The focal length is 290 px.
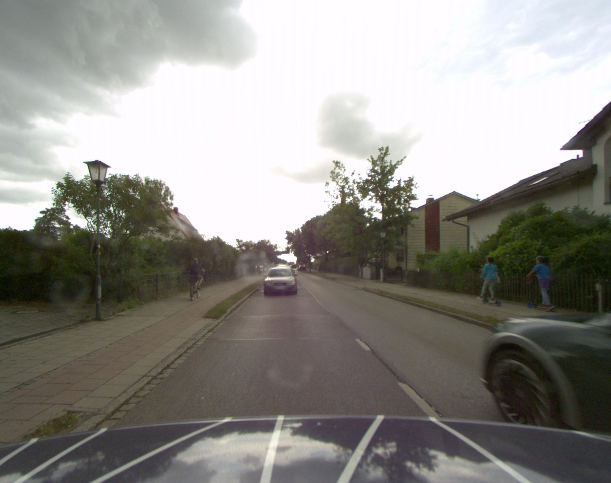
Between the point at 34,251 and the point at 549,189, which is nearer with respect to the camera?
the point at 34,251

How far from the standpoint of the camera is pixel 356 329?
7443 mm

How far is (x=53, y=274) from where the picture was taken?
9086 mm

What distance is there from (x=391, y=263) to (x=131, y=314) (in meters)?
31.7

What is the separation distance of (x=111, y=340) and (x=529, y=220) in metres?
14.8

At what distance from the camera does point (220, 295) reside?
47.5ft

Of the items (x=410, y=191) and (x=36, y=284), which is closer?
(x=36, y=284)

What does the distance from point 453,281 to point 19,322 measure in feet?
53.3

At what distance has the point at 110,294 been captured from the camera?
10796 mm

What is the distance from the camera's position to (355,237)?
30755mm

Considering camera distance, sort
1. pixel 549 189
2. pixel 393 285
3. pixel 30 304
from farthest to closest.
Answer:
pixel 393 285
pixel 549 189
pixel 30 304

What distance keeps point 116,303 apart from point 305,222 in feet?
210

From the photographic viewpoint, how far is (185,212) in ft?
167

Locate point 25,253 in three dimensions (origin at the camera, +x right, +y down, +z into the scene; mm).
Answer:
(-10195, 414, 9905)

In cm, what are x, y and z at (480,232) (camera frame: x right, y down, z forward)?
(1105, -49, 1996)

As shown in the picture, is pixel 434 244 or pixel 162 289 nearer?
pixel 162 289

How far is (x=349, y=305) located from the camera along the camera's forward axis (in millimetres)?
11822

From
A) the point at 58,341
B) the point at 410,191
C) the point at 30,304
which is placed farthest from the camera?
the point at 410,191

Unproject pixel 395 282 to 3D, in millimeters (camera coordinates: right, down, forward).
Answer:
(7042, 3355, 23956)

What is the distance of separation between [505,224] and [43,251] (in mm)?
18542

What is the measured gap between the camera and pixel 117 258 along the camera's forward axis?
40.9 ft

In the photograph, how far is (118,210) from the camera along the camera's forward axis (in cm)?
924

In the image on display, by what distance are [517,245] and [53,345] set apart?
13.8 meters
